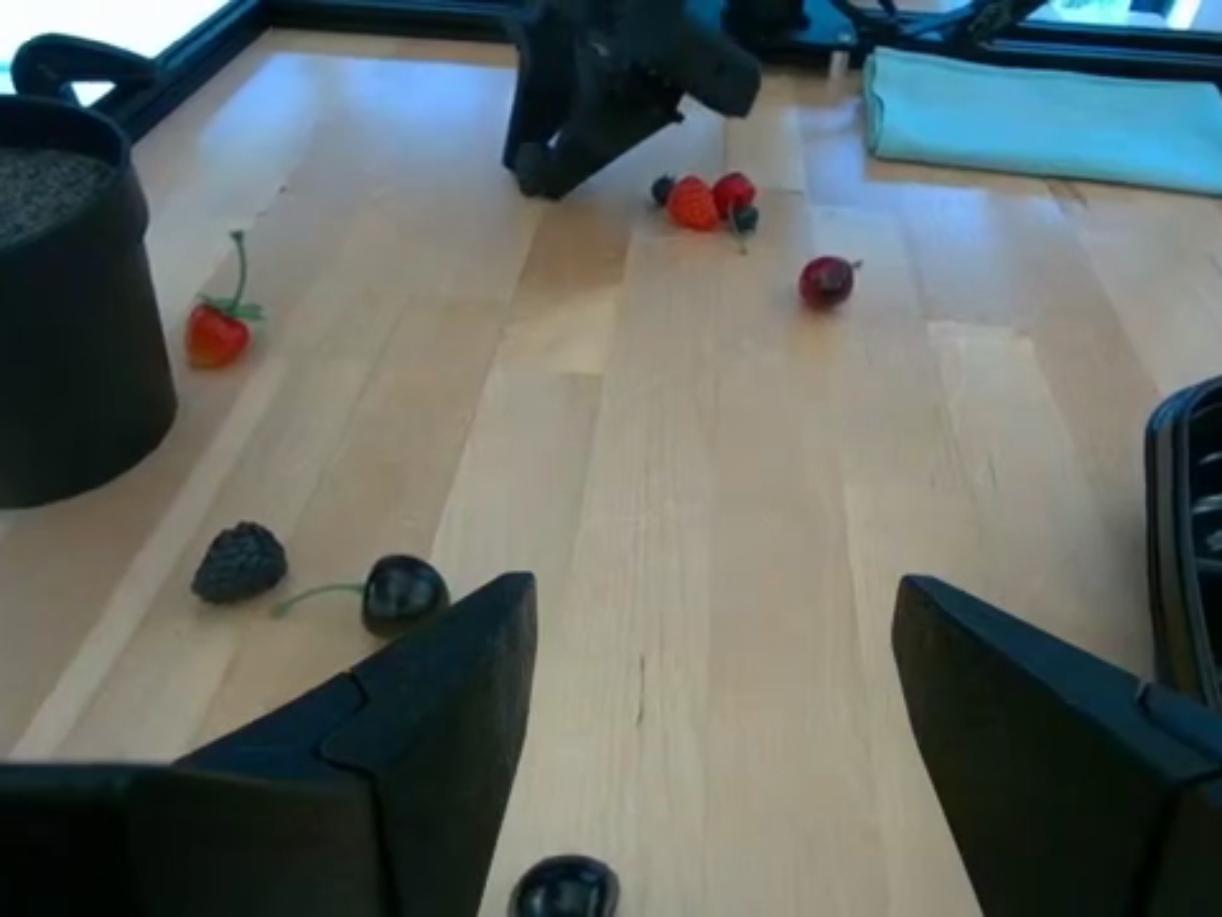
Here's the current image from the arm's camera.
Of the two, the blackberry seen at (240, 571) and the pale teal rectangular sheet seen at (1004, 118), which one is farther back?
the pale teal rectangular sheet
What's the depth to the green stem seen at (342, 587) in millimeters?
257 millimetres
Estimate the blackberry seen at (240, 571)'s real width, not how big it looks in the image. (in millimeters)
26 millimetres
